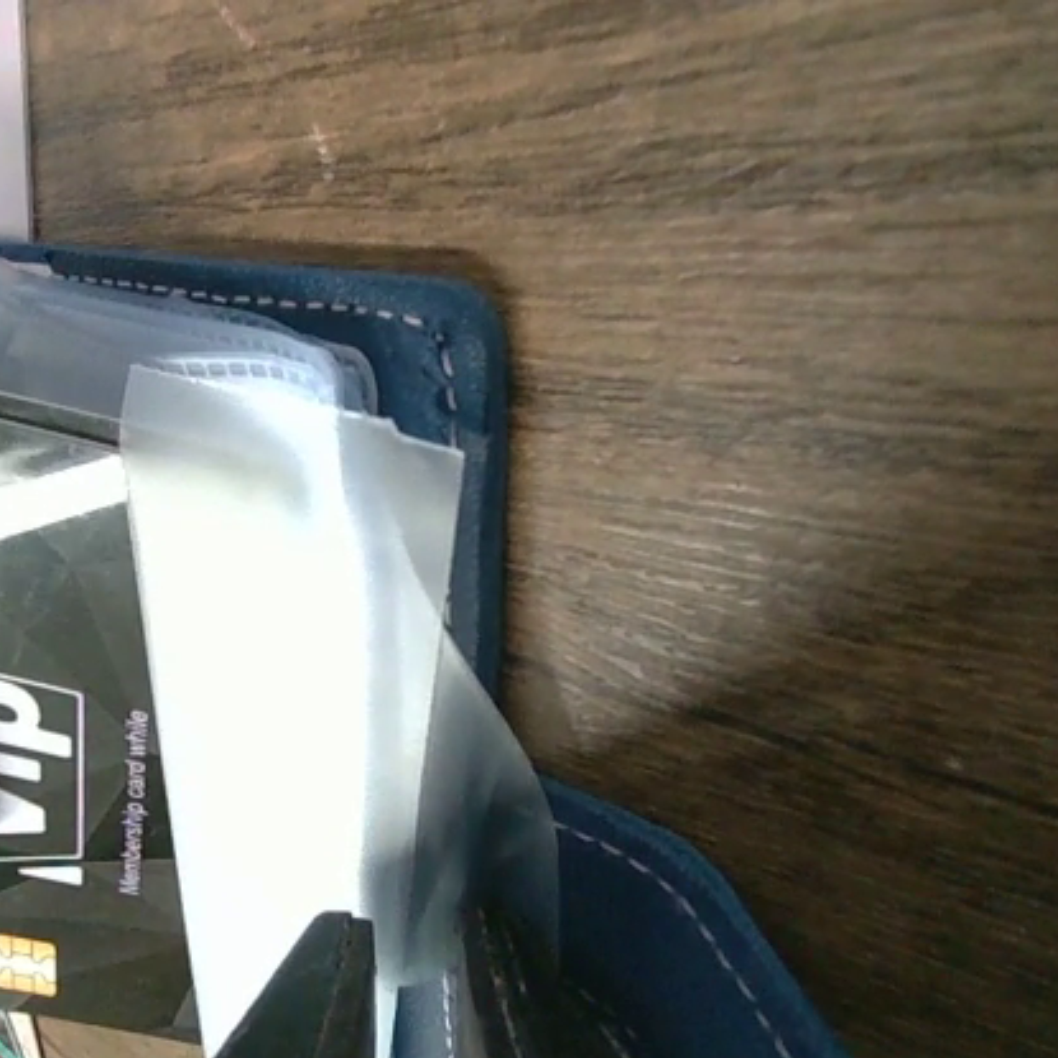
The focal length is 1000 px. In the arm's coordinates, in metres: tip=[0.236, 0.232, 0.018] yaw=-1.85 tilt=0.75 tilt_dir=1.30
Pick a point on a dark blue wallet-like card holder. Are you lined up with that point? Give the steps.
Dark blue wallet-like card holder: pixel (669, 957)
Spot straight below the gripper: (417, 970)
Gap right in the picture ≈ 0.025 m
Gap up in the picture ≈ 0.015 m
Picture right, in the arm's axes = (cos(yaw), sin(yaw)) = (cos(-1.85), sin(-1.85)) = (-0.276, -0.961)
Picture up, in the arm's axes = (-sin(yaw), cos(yaw)) = (0.961, -0.276)
Move = gap right * picture right + gap up * picture up = 0.025 * (-0.276, -0.961) + 0.015 * (0.961, -0.276) = (0.008, -0.028) m
Target = tip + move = (0.236, 0.232) + (0.008, -0.028) = (0.244, 0.204) m
Distance to move = sqrt(0.008^2 + (-0.028)^2) = 0.029 m
Lined up (within 0.02 m)? 0.029 >= 0.02, so no
